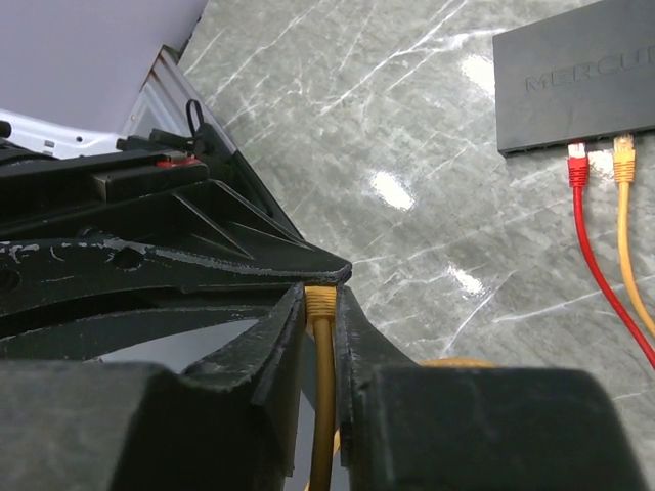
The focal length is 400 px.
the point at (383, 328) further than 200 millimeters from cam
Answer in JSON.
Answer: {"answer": true}
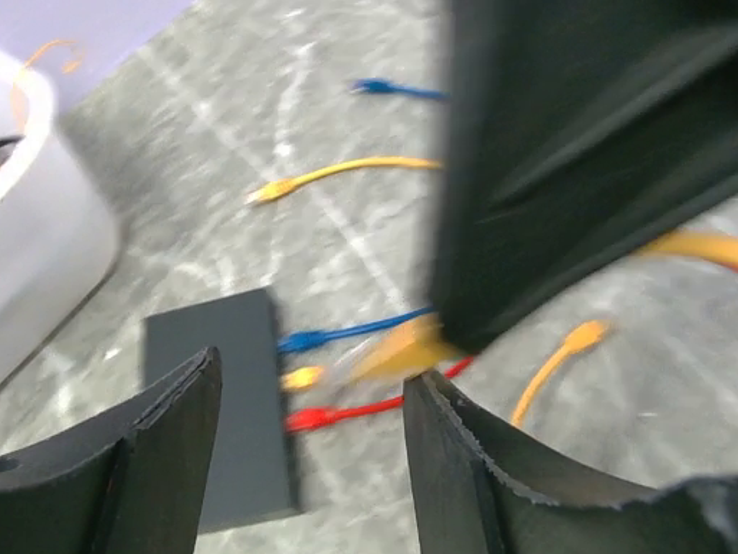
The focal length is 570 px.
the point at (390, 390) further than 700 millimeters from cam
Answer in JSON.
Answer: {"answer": false}
